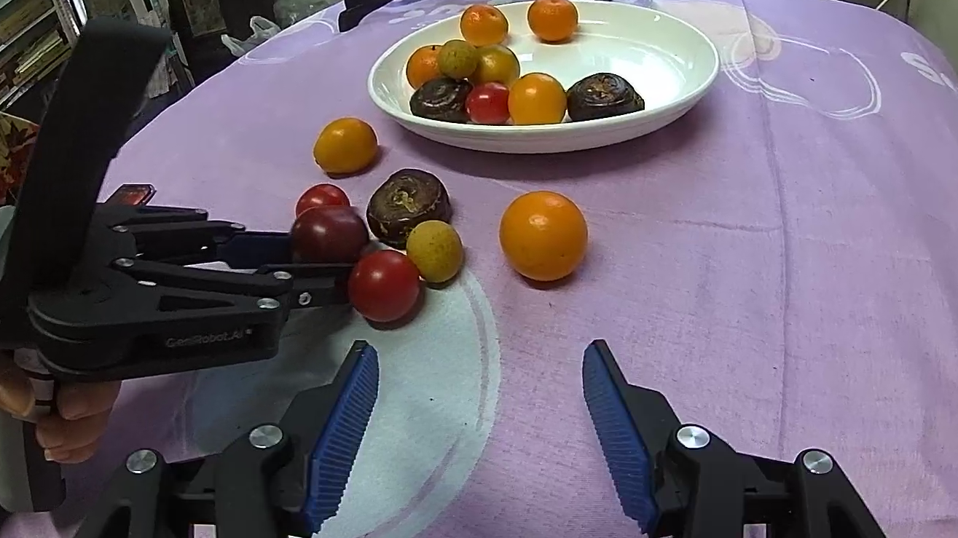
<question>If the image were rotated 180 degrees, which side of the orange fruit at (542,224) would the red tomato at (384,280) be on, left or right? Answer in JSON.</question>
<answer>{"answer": "right"}</answer>
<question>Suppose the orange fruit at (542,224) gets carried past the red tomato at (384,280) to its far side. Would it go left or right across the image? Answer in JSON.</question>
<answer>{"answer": "left"}</answer>
